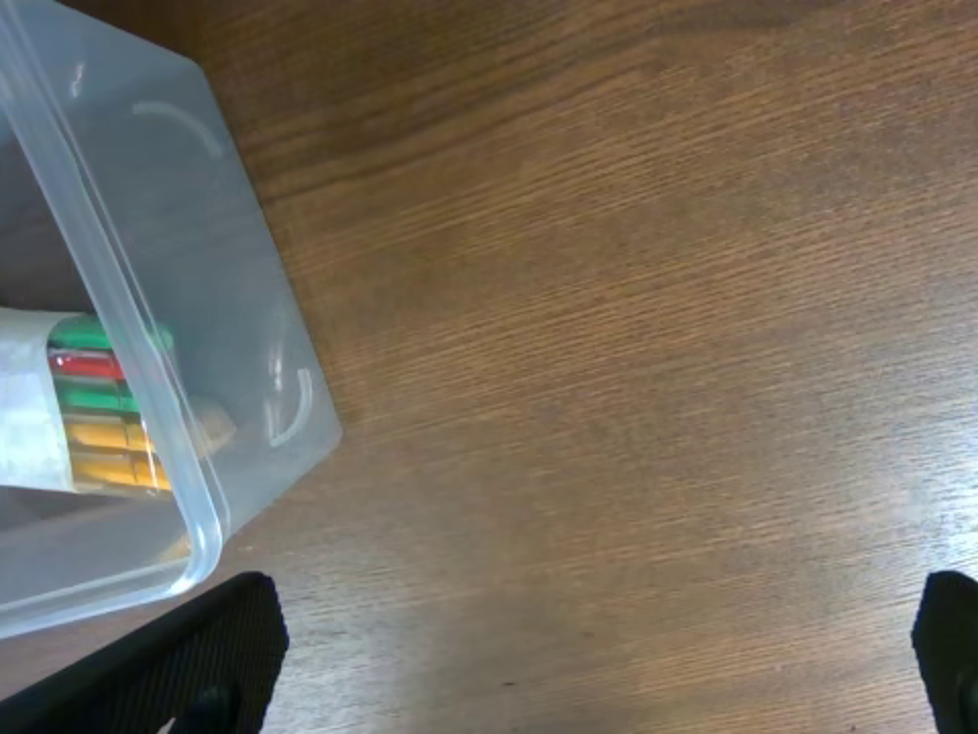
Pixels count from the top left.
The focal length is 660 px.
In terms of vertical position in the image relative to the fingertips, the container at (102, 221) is further up.
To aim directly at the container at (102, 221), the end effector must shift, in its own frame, up.
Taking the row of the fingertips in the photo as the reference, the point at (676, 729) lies below it.
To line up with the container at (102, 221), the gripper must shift left.
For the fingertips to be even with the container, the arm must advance 4.0 in.
